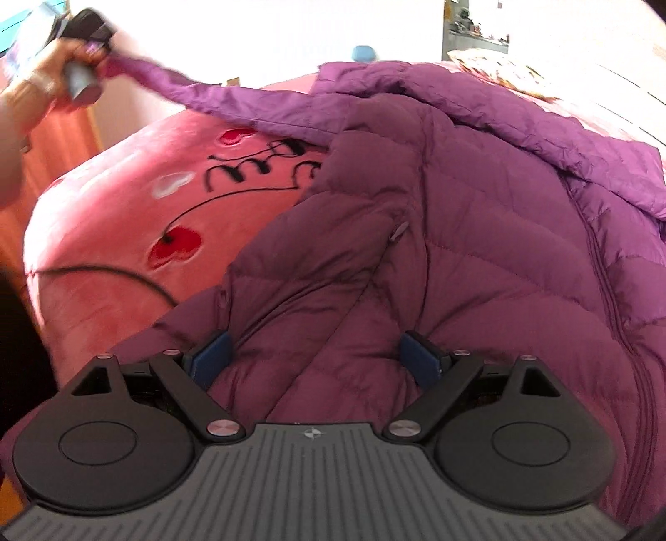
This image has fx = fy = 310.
### In the actual world, the spot at 224,229 is how far from the spot at 130,216 in metres?
0.097

### Determine the distance from the spot at 125,214 to the spot at 76,219. Answer in metres.
0.063

### Is the spot at 125,214 in excess of 0.5 metres from the lens?
No

